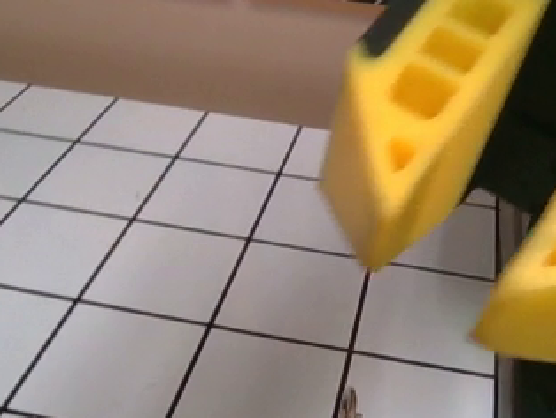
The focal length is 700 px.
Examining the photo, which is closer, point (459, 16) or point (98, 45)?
point (459, 16)

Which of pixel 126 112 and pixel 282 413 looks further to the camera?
pixel 126 112

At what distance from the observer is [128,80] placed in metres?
0.82

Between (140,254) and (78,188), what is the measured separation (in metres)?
0.11

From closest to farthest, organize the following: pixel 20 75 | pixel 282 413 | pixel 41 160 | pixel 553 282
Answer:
1. pixel 553 282
2. pixel 282 413
3. pixel 41 160
4. pixel 20 75

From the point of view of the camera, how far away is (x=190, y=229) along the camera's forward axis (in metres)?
0.58

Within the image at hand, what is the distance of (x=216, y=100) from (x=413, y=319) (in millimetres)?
400

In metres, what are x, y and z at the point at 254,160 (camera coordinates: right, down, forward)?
(-0.021, -0.045, 0.669)

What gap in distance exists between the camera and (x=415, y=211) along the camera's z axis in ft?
0.41

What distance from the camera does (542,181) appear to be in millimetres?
175

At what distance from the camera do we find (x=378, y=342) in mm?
481

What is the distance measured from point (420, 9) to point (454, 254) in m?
0.45

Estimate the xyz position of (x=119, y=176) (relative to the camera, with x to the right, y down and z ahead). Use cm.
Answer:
(-14.1, -2.9, 64.2)

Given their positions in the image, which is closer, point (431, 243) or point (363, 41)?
point (363, 41)

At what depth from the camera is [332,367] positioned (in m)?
0.46

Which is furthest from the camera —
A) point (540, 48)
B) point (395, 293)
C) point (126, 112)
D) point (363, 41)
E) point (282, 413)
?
point (126, 112)

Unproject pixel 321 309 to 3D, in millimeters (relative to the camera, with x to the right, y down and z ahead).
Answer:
(32, 73, 508)

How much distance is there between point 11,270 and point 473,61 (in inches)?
18.71

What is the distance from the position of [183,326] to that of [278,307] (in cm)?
6.9

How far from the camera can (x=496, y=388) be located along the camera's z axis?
0.45 metres

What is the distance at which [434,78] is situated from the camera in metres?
0.13

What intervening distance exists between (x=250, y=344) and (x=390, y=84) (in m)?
0.37

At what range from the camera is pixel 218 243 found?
0.57 m
